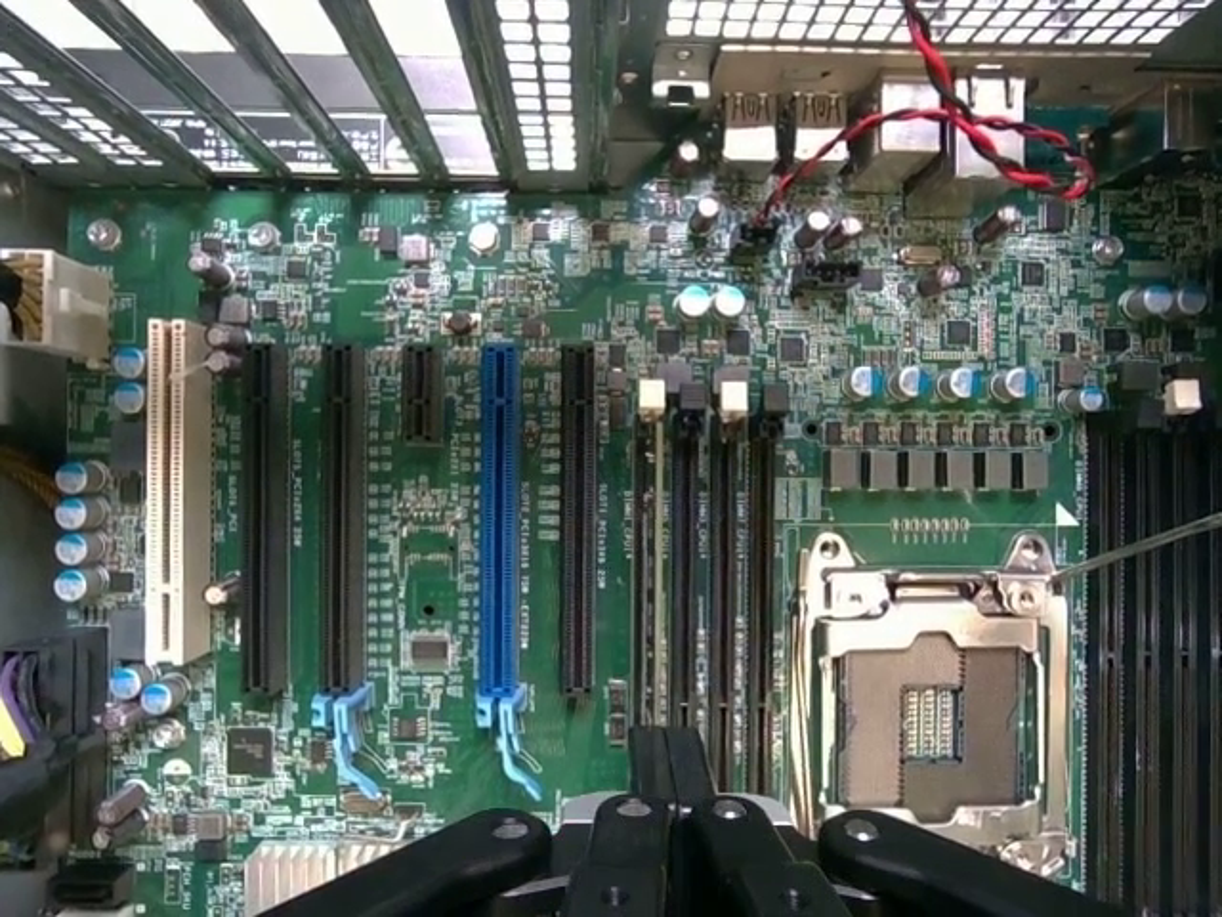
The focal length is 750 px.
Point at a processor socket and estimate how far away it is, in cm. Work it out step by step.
Location: (940, 677)
Edges: (812, 703), (1066, 703)
Size in the image = 1066 − 812 = 254 px
Real size ≈ 7.1 cm
Distance = focal length × real size / size in the image = 750 × 7.1 / 254 = 21.0 cm
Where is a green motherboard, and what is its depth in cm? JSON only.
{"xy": [655, 516], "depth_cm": 20.2}
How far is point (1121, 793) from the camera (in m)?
0.20
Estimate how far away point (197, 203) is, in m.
0.20
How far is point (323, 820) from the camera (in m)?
0.20
